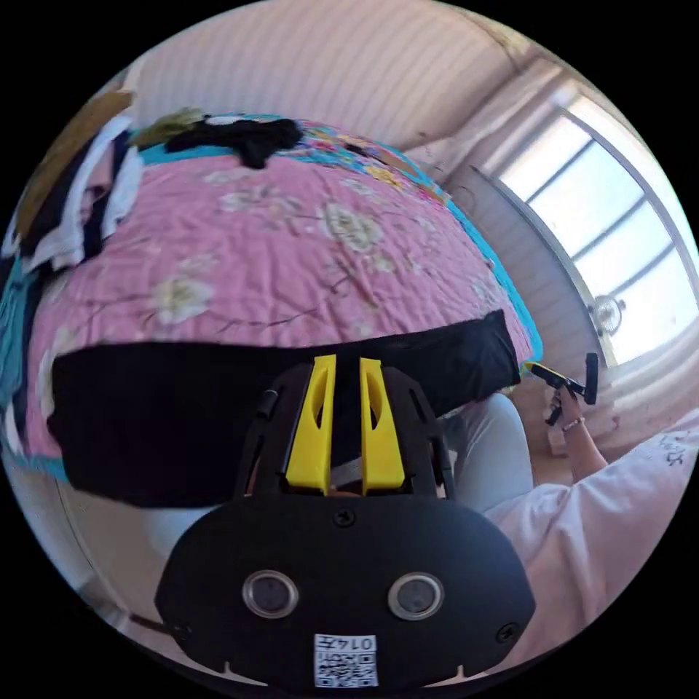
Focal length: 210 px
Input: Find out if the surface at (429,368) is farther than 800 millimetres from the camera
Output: no
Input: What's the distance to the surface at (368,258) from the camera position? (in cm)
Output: ~37.7 centimetres
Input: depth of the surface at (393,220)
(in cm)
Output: ~48.9 centimetres
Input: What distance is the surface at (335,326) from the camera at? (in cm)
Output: ~28.5 centimetres
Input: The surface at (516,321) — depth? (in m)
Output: ~0.623 metres
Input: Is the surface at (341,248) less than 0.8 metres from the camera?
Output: yes
